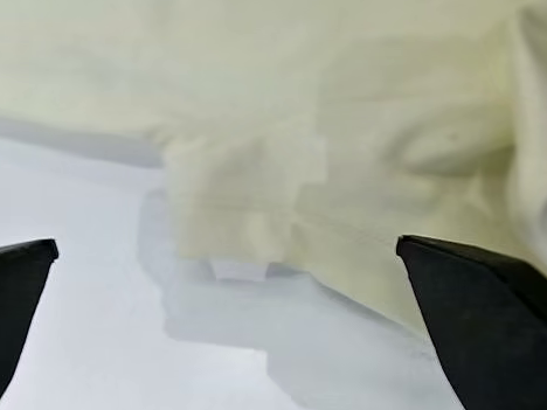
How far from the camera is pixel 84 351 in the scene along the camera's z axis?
141 mm

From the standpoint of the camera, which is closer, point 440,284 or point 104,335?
point 440,284

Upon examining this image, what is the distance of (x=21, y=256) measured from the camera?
0.271 feet

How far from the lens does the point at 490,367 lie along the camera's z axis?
65mm

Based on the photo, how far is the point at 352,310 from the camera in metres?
0.131

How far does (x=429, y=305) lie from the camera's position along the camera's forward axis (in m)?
0.086

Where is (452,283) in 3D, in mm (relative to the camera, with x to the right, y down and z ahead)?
(39, 17, 78)

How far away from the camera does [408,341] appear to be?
4.98 inches

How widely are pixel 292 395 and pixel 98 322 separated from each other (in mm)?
87

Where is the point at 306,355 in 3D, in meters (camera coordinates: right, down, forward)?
(0.013, 0.058, 0.131)

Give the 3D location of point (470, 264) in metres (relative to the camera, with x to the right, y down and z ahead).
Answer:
(0.040, 0.012, 0.073)

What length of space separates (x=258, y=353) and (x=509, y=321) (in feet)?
0.305

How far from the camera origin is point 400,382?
0.408ft

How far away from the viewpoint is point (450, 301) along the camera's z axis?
0.257 feet

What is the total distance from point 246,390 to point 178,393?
0.092ft

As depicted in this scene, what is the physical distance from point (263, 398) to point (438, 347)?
7.6 cm

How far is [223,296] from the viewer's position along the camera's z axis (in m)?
0.140

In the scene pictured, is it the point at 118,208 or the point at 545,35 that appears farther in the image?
the point at 118,208

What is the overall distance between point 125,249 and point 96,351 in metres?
0.045
